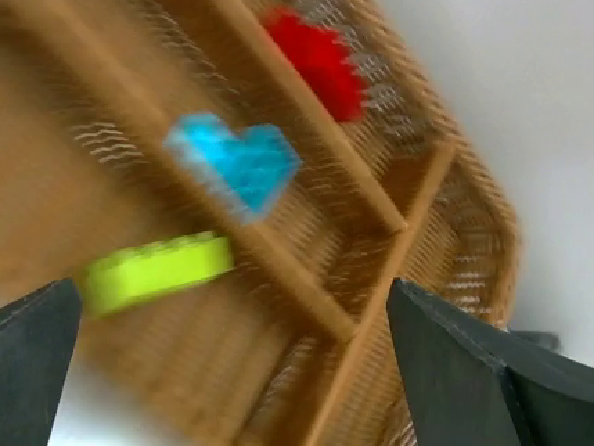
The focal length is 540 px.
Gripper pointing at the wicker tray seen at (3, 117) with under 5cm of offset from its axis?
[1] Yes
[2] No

2

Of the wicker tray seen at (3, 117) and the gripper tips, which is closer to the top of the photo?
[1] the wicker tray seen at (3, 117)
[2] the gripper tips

1

